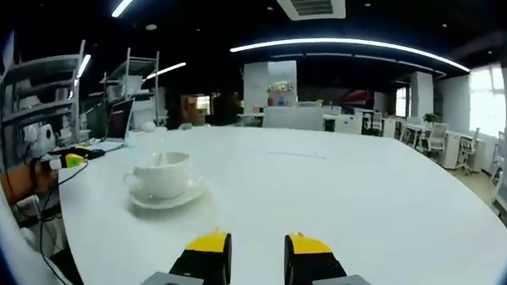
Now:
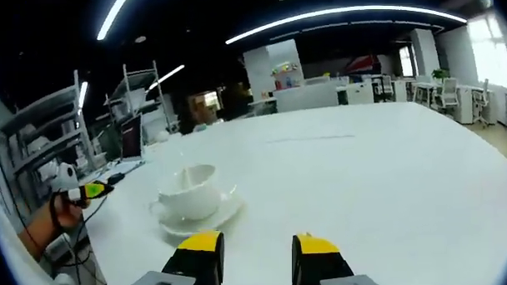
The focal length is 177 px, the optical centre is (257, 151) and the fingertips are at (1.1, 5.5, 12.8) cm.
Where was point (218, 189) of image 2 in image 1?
[188, 176]
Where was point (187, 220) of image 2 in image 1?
[154, 197]
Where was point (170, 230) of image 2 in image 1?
[137, 202]
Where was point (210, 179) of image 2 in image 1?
[182, 164]
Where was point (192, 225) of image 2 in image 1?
[158, 201]
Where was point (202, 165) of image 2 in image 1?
[178, 153]
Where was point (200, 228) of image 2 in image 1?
[164, 205]
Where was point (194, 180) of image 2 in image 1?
[168, 161]
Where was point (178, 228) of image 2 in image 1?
[145, 202]
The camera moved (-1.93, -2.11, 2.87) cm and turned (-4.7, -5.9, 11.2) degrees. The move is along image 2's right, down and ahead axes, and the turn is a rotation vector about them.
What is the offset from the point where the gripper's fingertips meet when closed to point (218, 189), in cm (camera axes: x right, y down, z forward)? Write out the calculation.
Match in image 1: (188, 176)
Lens distortion: small
Corrected for the turn = (188, 176) rotated by (4.7, 5.9, -11.2) degrees = (213, 171)
Shift in y = 171 − 189 = -18 px
Pixels from centre = 171 − 151 = 20 px
Depth = (focal length × move down − pixels from centre × move ahead) / shift = (177 × (-2.11) − 20 × 2.87) / (-18) = (-373.47 − 57.4) / (-18) = -430.87 / (-18) = 23.9 cm
Right of the camera ≈ -5.4 cm
Down from the camera ≈ 5.3 cm
From the fingertips = (right, down, depth) − fingertips = (-5.4, 5.3, 23.9) − (1.1, 5.5, 12.8) = (-6.5, -0.2, 11.1) cm
Between the fingers? no
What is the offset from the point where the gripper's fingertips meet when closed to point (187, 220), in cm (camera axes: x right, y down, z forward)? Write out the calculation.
Match in image 1: (154, 197)
Lens distortion: too large to triangulate
Depth ≈ 23.0 cm
Right of the camera ≈ -10.3 cm
Down from the camera ≈ 10.0 cm
From the fingertips = (right, down, depth) − fingertips = (-10.3, 10.0, 23.0) − (1.1, 5.5, 12.8) = (-11.4, 4.5, 10.2) cm
Between the fingers? no
